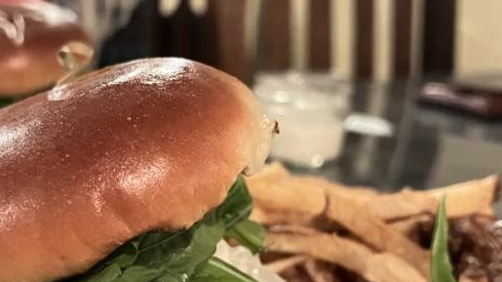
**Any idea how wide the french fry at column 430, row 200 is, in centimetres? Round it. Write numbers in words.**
one centimetre

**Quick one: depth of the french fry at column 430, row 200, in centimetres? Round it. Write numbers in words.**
forty-two centimetres

